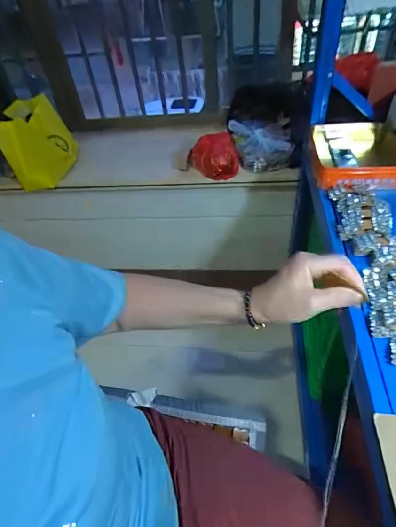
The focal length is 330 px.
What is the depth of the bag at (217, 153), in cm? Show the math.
Edges: (215, 133), (215, 180)
Actual span ≈ 17.0 cm
Span in the image = 180 − 133 = 47 px
Depth = focal length × actual span ÷ span in the image = 330 × 17.0 ÷ 47 = 119.4 cm
